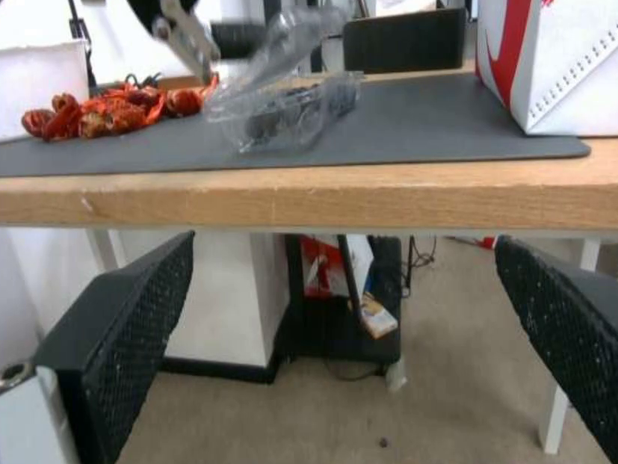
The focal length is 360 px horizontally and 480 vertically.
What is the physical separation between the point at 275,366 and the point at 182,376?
0.338 metres

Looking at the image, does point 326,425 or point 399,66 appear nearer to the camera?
point 399,66

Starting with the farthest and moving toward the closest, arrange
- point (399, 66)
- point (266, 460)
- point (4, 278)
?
point (4, 278) → point (266, 460) → point (399, 66)

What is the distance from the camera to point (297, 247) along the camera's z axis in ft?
4.030

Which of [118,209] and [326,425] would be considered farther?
[326,425]

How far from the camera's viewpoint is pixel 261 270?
45.22 inches

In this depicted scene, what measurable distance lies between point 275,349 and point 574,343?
3.995ft

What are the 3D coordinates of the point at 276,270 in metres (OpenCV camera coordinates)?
(-0.111, 0.102, 1.270)

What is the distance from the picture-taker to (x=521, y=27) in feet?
0.876

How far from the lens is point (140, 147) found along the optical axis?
1.234 ft

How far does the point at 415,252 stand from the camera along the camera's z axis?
1740mm

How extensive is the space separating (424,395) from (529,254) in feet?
3.674

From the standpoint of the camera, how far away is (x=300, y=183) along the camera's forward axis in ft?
0.784

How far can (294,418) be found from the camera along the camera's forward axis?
1.097 meters

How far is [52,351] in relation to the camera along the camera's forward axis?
7.1 centimetres

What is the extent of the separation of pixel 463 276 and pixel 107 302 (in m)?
1.666

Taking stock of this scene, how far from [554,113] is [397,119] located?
0.138 metres

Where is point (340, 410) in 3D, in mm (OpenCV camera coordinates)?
(96, 410, 1103)

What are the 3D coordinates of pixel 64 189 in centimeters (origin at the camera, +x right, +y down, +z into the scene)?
(-19.7, -2.6, 29.3)

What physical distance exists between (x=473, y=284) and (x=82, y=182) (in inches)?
60.28

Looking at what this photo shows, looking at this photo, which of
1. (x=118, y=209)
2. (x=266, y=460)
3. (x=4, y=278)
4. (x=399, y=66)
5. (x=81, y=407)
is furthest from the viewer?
(x=4, y=278)

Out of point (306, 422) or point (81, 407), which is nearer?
point (81, 407)

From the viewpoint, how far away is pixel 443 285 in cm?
154.0
